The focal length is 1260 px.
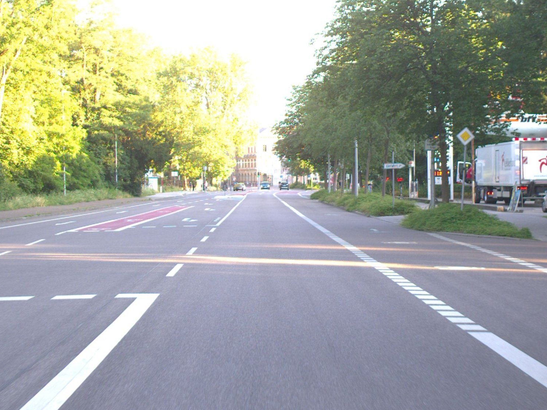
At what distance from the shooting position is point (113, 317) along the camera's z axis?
45.8 ft

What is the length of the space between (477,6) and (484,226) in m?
7.32

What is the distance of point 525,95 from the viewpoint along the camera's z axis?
41.7 m

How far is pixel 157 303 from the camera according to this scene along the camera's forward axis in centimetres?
1550

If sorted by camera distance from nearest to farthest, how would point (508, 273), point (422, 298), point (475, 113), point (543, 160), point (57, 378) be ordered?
point (57, 378), point (422, 298), point (508, 273), point (475, 113), point (543, 160)

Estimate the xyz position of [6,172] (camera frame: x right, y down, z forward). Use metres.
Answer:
(-15.71, -1.91, 73.84)

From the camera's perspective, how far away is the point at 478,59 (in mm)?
41755

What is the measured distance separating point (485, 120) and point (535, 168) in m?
32.5

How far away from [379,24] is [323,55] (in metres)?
2.50

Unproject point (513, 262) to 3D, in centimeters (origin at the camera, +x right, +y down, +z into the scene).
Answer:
(458, 110, 2404)

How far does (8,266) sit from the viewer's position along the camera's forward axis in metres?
23.0

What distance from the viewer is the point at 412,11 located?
40.2 meters

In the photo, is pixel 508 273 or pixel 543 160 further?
pixel 543 160

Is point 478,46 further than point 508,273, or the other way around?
point 478,46

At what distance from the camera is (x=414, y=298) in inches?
649

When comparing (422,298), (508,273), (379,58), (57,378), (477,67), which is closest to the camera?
(57,378)

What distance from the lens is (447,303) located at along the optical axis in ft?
52.4

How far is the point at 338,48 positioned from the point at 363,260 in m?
18.5

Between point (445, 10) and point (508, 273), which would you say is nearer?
point (508, 273)

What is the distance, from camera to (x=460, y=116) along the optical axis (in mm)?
39224

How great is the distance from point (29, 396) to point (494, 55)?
103 ft

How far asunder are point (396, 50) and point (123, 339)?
26737 mm

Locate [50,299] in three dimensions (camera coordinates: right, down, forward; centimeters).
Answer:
(-288, 121, 1623)
